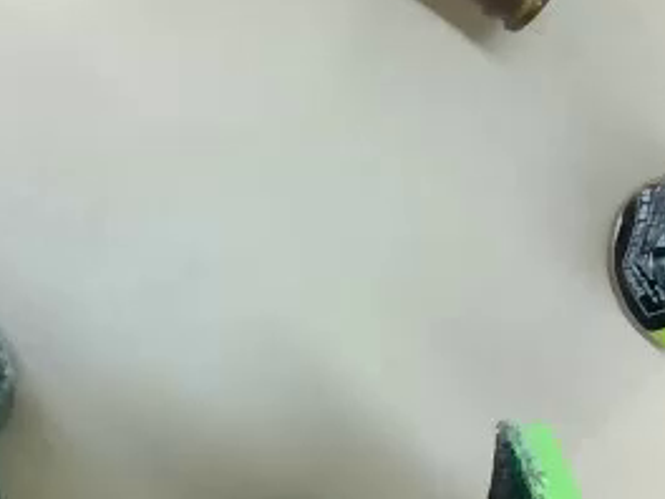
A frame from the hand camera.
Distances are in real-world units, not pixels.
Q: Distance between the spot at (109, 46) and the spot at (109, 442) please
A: About 11.3 cm, straight-line.
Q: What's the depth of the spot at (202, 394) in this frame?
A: About 25.1 cm.
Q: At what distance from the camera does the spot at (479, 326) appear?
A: The spot at (479, 326) sits about 27.4 cm away.
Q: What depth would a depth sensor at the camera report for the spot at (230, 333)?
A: I'd say 25.4 cm.
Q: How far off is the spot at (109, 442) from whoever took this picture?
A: I'd estimate 24.3 cm.
